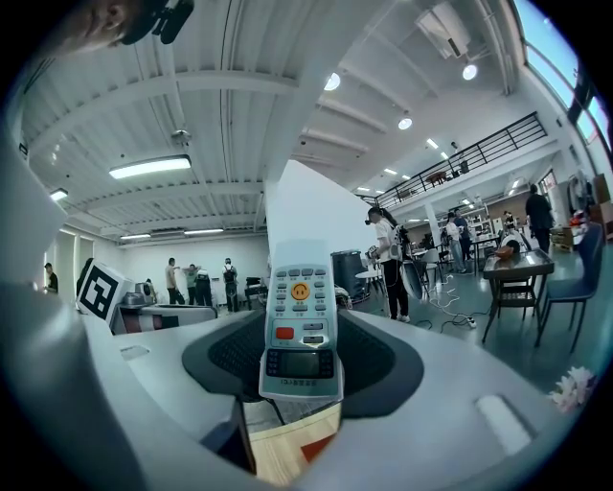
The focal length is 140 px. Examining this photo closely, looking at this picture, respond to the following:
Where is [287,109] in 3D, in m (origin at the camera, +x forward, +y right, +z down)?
(1.083, -0.151, -1.240)

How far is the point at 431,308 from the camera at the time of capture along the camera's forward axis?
1588mm

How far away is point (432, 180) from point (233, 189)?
22.814 feet

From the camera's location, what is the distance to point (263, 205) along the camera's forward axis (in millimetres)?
3287

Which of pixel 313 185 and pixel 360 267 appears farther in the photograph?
pixel 313 185

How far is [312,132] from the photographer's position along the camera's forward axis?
509.6 cm

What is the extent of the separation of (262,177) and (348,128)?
5246 millimetres

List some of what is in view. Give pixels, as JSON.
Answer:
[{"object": "remote", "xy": [302, 327]}]

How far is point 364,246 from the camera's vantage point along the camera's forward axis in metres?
3.66

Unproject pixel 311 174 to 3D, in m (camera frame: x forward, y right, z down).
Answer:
(3.636, 0.209, -1.792)

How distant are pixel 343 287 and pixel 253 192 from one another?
2.54 meters

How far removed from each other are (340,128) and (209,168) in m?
5.69

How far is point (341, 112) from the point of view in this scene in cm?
431.1

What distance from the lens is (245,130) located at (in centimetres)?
142.0

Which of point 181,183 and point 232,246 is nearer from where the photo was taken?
point 181,183

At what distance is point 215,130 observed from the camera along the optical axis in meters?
1.30

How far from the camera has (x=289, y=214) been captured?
271.3 centimetres

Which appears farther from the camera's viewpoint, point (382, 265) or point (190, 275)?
point (190, 275)
